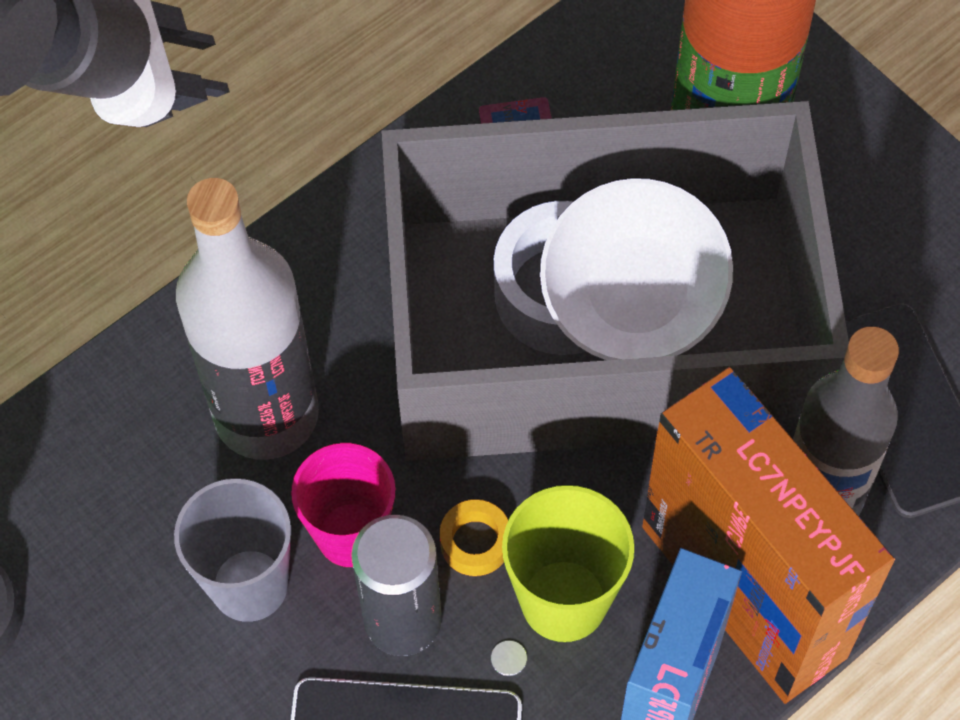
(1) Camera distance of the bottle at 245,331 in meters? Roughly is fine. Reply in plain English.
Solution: I'd estimate 1.3 m.
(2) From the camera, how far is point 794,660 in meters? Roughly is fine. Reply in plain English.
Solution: 1.3 m from the camera.
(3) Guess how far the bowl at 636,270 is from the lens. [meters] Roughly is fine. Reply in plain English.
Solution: Estimated at 1.5 m.
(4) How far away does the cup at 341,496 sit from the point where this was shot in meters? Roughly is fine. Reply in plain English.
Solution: That's 1.4 m.
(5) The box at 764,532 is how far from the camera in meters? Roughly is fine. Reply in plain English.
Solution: Close to 1.2 m.
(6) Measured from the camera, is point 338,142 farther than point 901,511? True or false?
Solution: True.
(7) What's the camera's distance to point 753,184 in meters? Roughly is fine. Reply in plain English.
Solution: Depth: 1.5 m.
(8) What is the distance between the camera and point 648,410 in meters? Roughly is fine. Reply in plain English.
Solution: I'd say 1.4 m.
